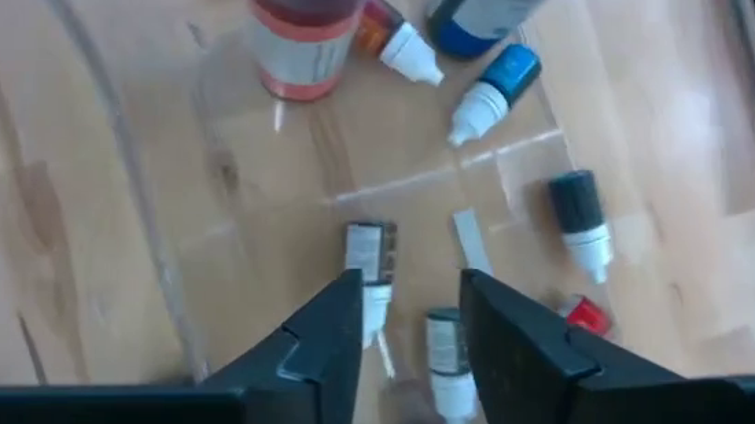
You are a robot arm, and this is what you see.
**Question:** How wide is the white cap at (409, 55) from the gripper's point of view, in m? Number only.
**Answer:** 0.015

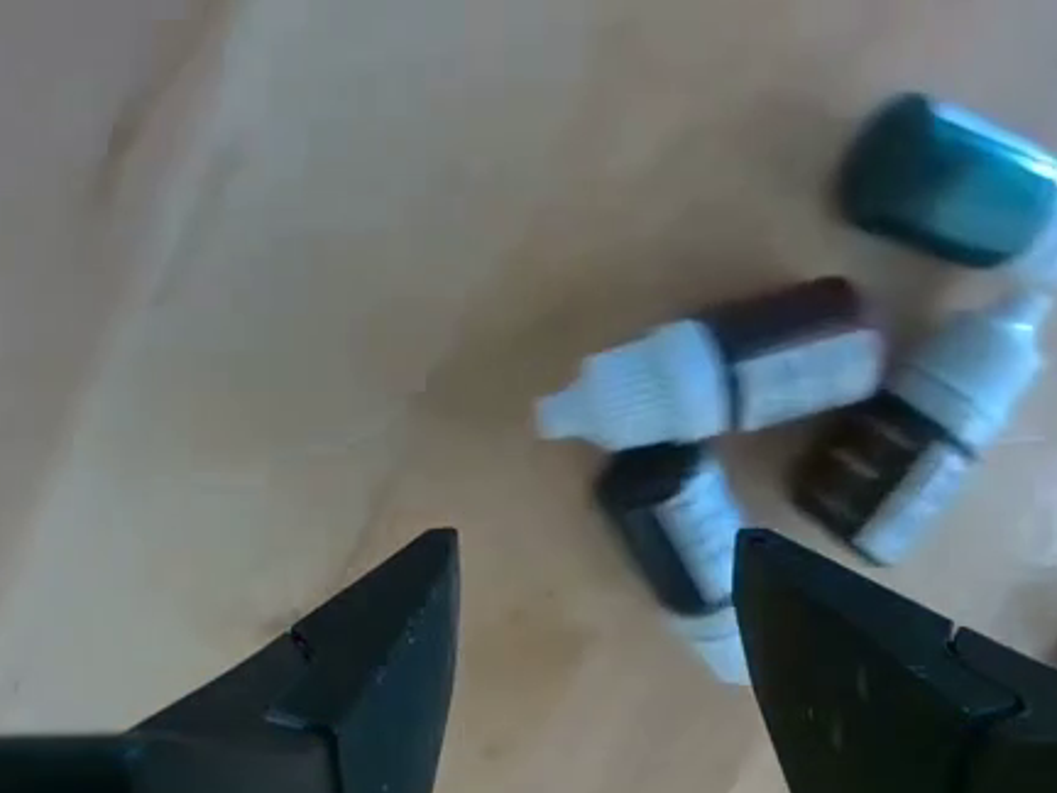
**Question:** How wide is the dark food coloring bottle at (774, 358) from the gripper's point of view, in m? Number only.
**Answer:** 0.017

